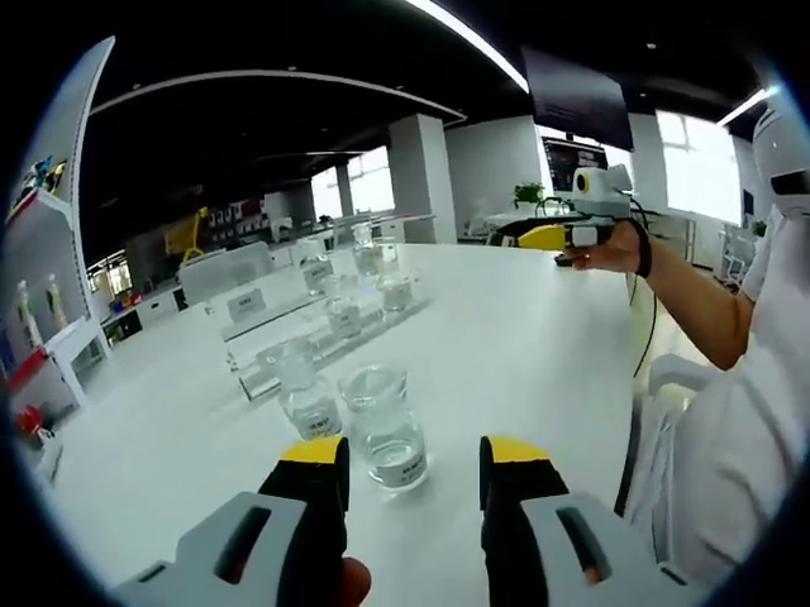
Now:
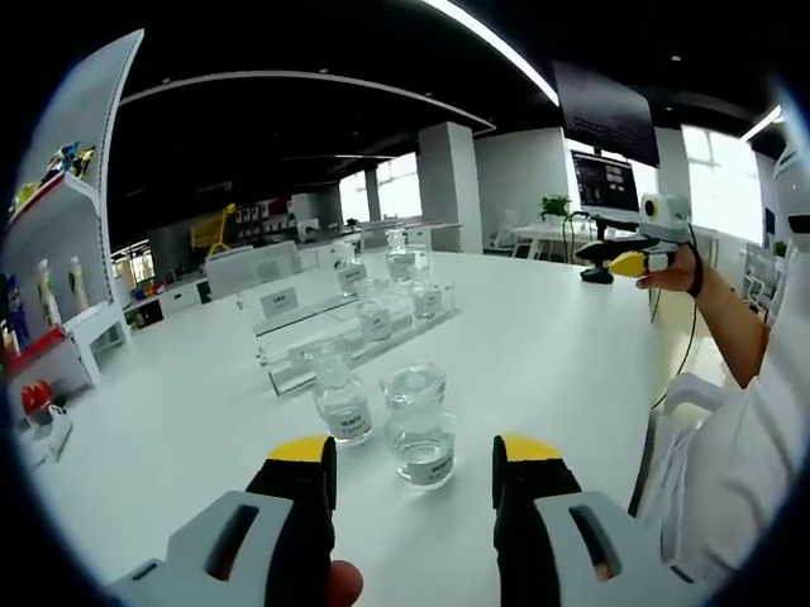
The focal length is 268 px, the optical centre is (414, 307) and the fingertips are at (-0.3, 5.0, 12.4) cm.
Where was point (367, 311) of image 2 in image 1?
[335, 308]
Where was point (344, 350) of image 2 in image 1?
[305, 352]
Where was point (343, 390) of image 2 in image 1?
[309, 392]
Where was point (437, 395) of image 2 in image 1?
[398, 393]
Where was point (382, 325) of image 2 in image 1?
[351, 322]
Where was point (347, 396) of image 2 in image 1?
[314, 398]
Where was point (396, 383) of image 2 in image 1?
[355, 385]
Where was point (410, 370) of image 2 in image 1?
[370, 369]
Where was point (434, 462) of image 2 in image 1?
[406, 463]
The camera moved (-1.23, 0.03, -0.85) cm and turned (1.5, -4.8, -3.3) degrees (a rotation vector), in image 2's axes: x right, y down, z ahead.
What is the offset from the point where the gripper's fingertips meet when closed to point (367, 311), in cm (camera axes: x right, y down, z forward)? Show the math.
In image 1: (335, 308)
Lens distortion: small
With the camera's turn undone = (335, 308) rotated by (-1.5, 4.8, 3.3) degrees = (359, 311)
Shift in x = 359 - 367 = -8 px, too small to triangulate
Depth by eye ≈ 37.9 cm
Right of the camera = (x - centre x) × depth / focal length = (367 - 414) × 37.9 / 268 = -6.6 cm
Down from the camera = (y - centre y) × depth / focal length = (311 - 307) × 37.9 / 268 = 0.6 cm
From the fingertips = (right, down, depth) - fingertips = (-6.6, 0.6, 37.9) - (-0.3, 5.0, 12.4) = (-6.3, -4.4, 25.5) cm
If I closed now, would that point be between the fingertips? no
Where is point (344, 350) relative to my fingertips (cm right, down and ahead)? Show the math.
In image 1: (305, 352)
Lens distortion: too large to triangulate
Depth by eye ≈ 20.1 cm
Right of the camera ≈ -5.4 cm
Down from the camera ≈ 3.3 cm
From the fingertips = (right, down, depth) - fingertips = (-5.4, 3.3, 20.1) - (-0.3, 5.0, 12.4) = (-5.1, -1.7, 7.7) cm
If I closed now, would that point be between the fingertips? no
